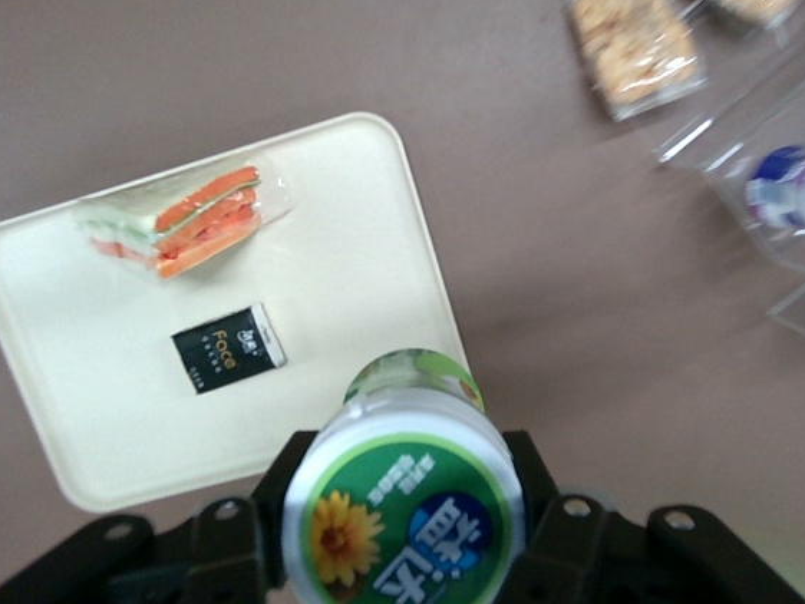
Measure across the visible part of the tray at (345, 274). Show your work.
True span ≈ 39.2 cm
Edges: (18, 382), (434, 252)
Apparent span = √((434 − 18)² + (382 − 252)²) = 436 px
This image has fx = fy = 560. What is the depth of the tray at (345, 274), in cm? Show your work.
Depth = focal length × true span ÷ apparent span = 560 × 39.2 ÷ 436 = 50.3 cm
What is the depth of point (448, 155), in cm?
44.3
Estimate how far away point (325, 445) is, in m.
0.119
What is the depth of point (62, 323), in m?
0.480
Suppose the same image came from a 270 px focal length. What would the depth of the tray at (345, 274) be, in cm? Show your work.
Depth = focal length × true span ÷ apparent span = 270 × 39.2 ÷ 436 = 24.3 cm
